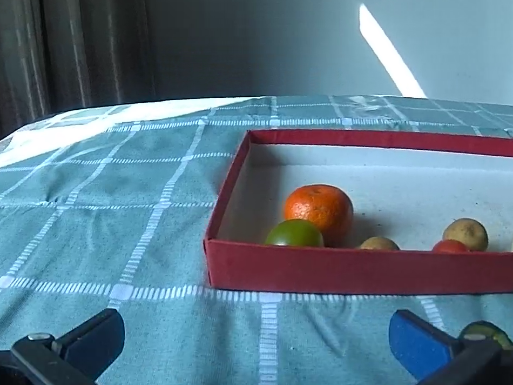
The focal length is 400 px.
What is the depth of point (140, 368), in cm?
17.9
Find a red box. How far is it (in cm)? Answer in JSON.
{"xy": [408, 186], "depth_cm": 33.0}
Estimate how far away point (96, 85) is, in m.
1.10
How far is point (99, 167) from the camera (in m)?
0.40
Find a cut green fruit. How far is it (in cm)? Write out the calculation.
Location: (294, 232)
Edge pixels: (270, 231), (321, 233)
Size in the image = sqrt((321 - 270)**2 + (233 - 231)**2) = 51 px
Actual size ~ 2.9 cm
Depth = focal length * actual size / size in the image = 400 * 2.9 / 51 = 22.7 cm
